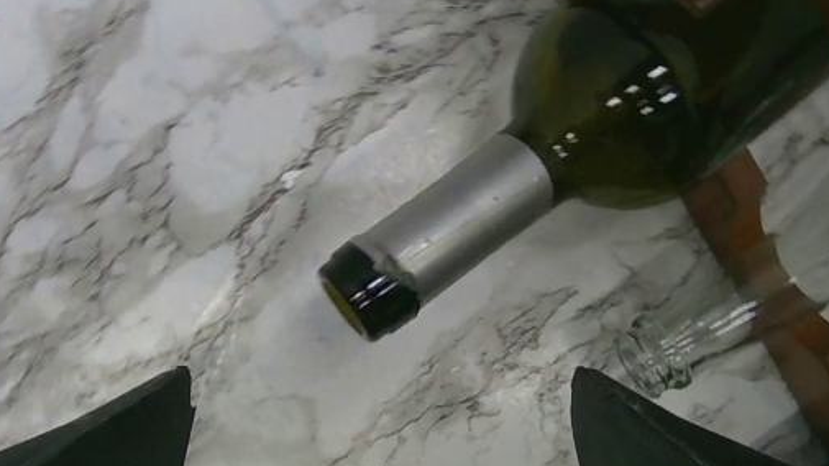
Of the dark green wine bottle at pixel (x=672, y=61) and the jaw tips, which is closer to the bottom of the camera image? the jaw tips
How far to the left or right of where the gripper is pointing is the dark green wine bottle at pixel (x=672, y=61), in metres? right 0.081
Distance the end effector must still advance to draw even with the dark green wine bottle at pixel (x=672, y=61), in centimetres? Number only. 8.6
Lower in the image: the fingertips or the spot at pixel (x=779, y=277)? the fingertips
